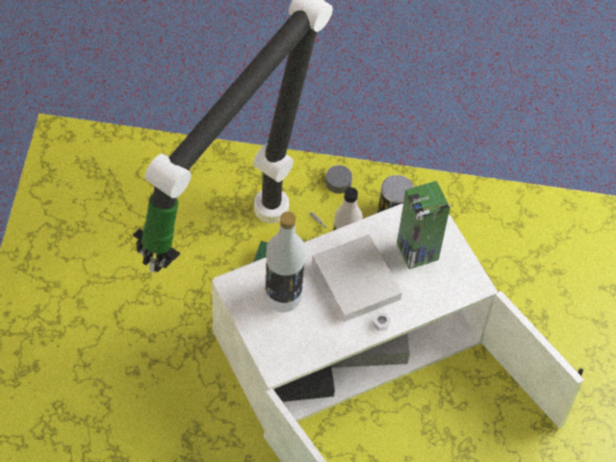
The estimated depth of the box at (x=423, y=224) from the camera is 10.6 feet.
Of pixel (x=175, y=88) and the cylinder at (x=338, y=179), the one nearer the lens is the cylinder at (x=338, y=179).
The scene depth at the nut at (x=378, y=324) is 10.8 feet.
In this image, the depth of pixel (x=443, y=337) is roughly 11.6 feet.
The 3D distance between the cylinder at (x=338, y=179) and the nut at (x=378, y=324) comes to 1.8 feet.
From where the picture was taken, pixel (x=394, y=193) is about 11.8 feet away.
As the crow flies, the box at (x=423, y=224) to pixel (x=316, y=394) is 1.5 feet.
The direct distance between pixel (x=175, y=88) and pixel (x=456, y=177) works out to 4.6 feet.
